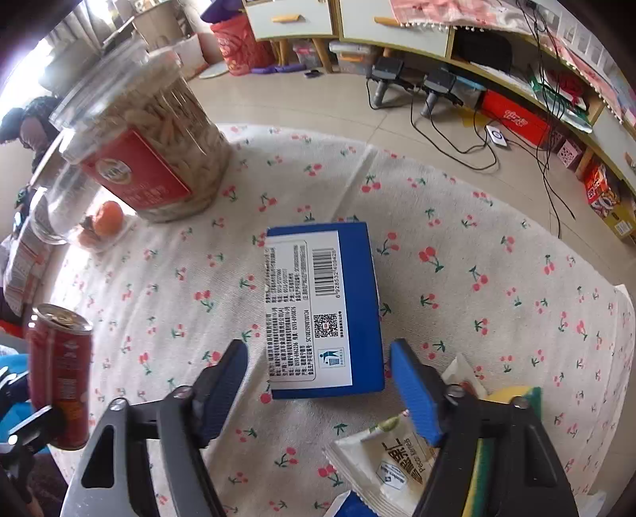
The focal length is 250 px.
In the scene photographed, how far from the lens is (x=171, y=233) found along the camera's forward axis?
0.575 feet

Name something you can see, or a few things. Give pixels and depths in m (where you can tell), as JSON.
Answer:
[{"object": "snack wrapper", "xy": [390, 465], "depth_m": 0.098}, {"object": "yellow-green sponge", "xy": [520, 391]}, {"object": "blue carton", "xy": [330, 306], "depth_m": 0.117}]

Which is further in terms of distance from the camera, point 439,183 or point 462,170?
point 462,170

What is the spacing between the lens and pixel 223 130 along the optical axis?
204mm

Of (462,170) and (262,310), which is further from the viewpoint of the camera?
(462,170)

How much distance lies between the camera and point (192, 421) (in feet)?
0.199

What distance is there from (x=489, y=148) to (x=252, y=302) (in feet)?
2.634

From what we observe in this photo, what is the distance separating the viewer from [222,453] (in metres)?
0.120

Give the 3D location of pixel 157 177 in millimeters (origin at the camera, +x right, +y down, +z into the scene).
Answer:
(-110, -69, 129)

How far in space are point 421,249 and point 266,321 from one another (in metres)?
0.103

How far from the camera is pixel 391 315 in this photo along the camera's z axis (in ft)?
0.452

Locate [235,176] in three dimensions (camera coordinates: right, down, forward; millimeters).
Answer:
(-69, -85, 181)

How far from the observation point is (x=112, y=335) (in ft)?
0.511

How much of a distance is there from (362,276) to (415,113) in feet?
2.530

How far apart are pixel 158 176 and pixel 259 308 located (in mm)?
114

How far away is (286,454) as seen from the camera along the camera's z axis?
120 millimetres

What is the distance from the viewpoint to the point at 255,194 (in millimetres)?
171

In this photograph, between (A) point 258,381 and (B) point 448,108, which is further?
(B) point 448,108
